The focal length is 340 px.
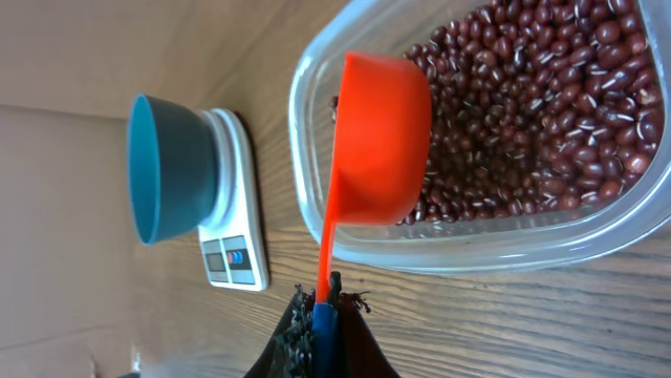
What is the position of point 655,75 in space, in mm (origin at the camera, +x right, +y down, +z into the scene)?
(99, -34, 104)

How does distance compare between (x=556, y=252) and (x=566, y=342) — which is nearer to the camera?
(x=556, y=252)

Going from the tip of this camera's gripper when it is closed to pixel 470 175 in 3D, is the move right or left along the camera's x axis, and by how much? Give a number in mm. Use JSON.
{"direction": "right", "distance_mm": 64}

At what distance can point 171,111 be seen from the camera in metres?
0.345

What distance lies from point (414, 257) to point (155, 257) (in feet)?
2.604

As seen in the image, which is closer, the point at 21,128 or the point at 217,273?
the point at 217,273

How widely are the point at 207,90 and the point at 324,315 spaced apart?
1.629 feet

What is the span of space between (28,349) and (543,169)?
47.99 inches

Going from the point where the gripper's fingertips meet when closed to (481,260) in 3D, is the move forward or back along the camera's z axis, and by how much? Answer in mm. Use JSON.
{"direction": "forward", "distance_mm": 18}

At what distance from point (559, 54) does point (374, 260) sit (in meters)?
0.105

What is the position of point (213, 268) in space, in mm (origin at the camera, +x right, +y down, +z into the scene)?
(-159, 107, 452)

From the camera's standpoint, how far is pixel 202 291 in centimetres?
53.3

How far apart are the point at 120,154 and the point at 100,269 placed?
0.348 m

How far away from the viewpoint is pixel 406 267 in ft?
0.448

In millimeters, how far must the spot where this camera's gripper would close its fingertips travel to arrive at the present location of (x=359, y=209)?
30

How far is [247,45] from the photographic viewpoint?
0.396 m

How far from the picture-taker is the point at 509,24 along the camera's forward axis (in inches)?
5.32

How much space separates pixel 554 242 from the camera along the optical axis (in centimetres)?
9.9

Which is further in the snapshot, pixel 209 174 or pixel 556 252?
pixel 209 174

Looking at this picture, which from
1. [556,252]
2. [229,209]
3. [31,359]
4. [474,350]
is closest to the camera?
[556,252]

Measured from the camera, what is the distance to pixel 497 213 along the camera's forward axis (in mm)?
151

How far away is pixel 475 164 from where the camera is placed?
0.507ft

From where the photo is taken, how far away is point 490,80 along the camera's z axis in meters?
0.145

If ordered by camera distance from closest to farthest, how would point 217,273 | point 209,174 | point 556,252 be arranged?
point 556,252 → point 209,174 → point 217,273

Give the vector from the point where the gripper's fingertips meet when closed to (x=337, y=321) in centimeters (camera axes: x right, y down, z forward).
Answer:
(0.1, -0.5, -2.0)

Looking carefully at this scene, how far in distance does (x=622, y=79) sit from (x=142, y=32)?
2.336 feet

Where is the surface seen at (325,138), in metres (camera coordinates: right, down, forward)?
(-0.004, -0.028, 0.192)
